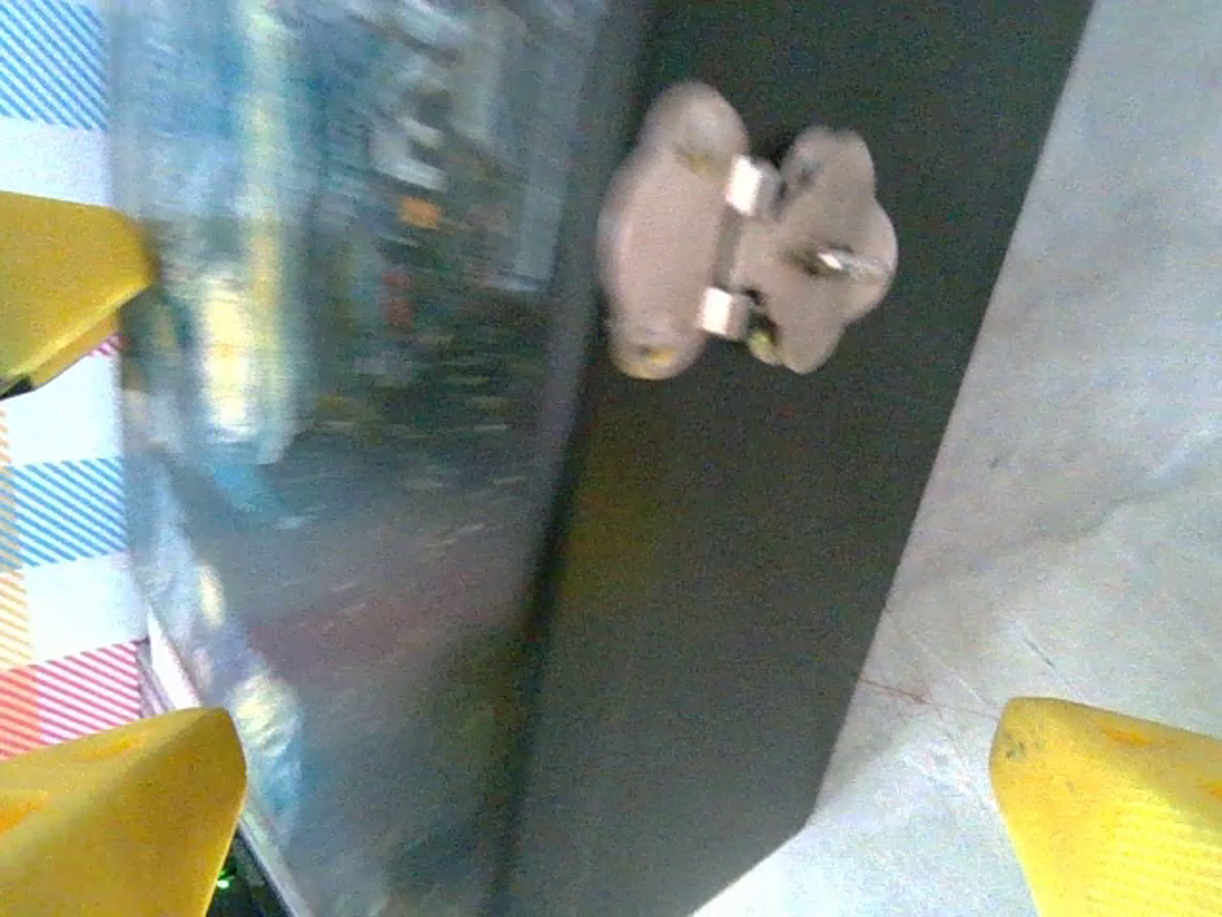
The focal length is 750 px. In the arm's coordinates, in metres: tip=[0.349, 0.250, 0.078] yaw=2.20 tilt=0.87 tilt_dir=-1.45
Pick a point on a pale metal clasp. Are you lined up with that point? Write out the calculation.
Pale metal clasp: at (745, 258)
Spot straight below the gripper: (614, 744)
Gap right in the image ≈ 0.020 m
Gap up in the image ≈ 0.056 m
Image right, in the arm's axes = (cos(yaw), sin(yaw)) = (cos(2.20), sin(2.20)) = (-0.589, 0.808)
Image up, in the arm's axes = (-sin(yaw), cos(yaw)) = (-0.808, -0.589)
Move = gap right × image right + gap up × image up = 0.020 × (-0.589, 0.808) + 0.056 × (-0.808, -0.589) = (-0.057, -0.017) m
Target = tip + move = (0.349, 0.250) + (-0.057, -0.017) = (0.292, 0.233) m
Length of the move = √((-0.057)² + (-0.017)²) = 0.059 m
Lined up (within 0.02 m)? 0.059 ≥ 0.02, so no
